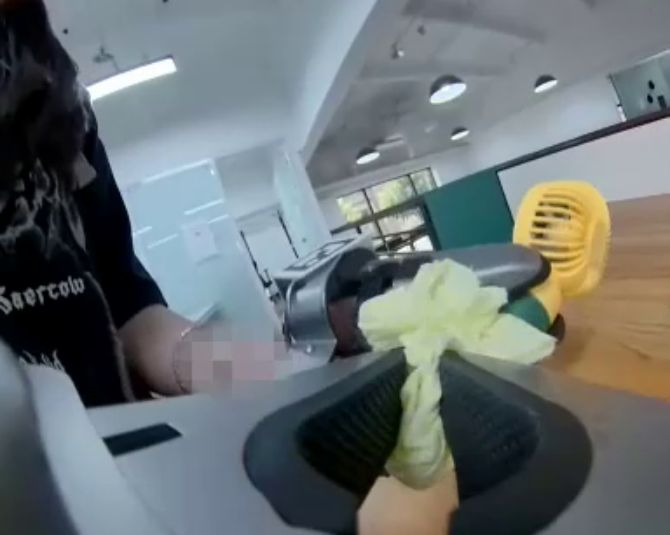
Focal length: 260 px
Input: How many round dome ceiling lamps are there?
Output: There are four round dome lamps.
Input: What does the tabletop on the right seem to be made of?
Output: The tabletop on the right seems to be made of wood.
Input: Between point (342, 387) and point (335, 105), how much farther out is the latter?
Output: About 2.40 metres
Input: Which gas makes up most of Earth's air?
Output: Nitrogen
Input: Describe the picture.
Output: A gripper with black pads holds a bunched pale yellow cloth in a bright office-like room, with a person in a black shirt on the left and a yellow slotted object on a table to the right.
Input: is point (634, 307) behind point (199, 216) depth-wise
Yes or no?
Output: No
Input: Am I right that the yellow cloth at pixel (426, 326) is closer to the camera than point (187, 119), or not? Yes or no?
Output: Yes
